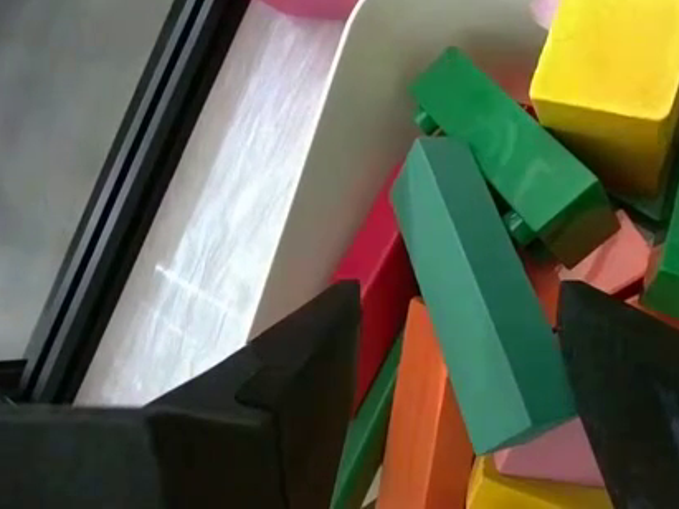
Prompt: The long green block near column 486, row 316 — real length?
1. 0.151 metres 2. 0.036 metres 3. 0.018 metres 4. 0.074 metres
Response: 4

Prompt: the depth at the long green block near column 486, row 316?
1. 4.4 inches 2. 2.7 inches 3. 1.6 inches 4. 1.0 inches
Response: 1

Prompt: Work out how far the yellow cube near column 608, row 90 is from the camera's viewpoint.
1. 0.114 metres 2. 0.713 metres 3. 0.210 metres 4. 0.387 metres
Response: 1

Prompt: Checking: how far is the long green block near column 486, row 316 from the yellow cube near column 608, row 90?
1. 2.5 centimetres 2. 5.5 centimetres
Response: 2

